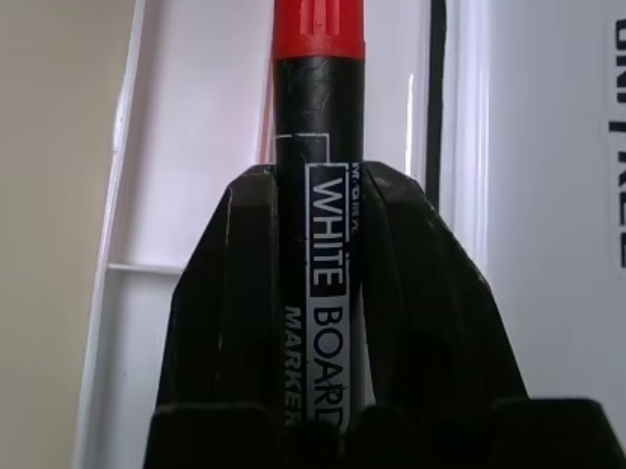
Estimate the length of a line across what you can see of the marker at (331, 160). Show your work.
Real span ≈ 1.6 cm
Opposite edges: (276, 160), (361, 160)
Span in pixels = 361 − 276 = 85 px
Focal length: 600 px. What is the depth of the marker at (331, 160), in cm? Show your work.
Distance = focal length × real span / span in pixels = 600 × 1.6 / 85 = 11.3 cm
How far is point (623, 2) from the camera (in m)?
0.127
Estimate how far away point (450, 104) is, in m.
0.163
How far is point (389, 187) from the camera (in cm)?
10.6
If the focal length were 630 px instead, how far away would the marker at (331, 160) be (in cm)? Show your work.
Distance = focal length × real span / span in pixels = 630 × 1.6 / 85 = 11.9 cm
